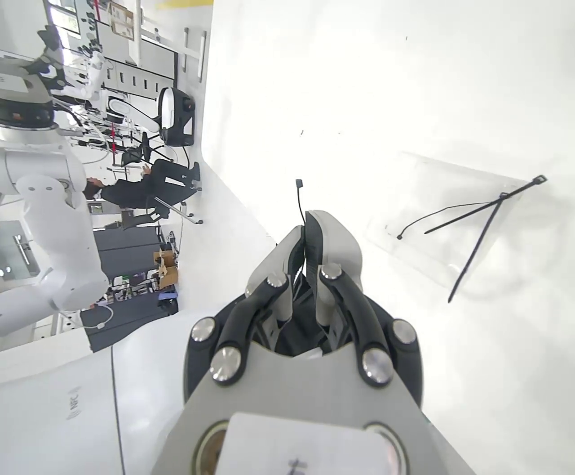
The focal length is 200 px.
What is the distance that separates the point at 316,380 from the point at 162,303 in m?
5.580

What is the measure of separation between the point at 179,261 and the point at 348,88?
15.842 ft

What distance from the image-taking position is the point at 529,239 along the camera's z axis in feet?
0.505

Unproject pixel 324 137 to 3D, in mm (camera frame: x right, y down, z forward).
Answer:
(28, -124, 293)

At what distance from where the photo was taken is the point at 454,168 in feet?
0.602

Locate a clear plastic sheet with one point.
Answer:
(431, 180)

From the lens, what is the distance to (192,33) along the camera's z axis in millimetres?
2424

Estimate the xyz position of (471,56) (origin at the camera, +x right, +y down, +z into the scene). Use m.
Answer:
(0.139, -0.138, 0.168)

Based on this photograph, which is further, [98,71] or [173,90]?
[173,90]

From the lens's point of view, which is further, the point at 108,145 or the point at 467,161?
the point at 108,145

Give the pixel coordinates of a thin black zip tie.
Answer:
[299,183]

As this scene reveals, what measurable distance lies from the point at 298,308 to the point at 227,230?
5.577ft

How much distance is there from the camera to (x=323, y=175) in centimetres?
30.1

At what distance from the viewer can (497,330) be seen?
173mm

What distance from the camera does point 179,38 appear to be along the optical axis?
9.096ft

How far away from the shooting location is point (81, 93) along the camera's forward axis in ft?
6.363

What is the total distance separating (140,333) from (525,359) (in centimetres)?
53.9

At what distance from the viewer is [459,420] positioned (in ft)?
0.650

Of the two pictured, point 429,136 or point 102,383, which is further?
point 102,383
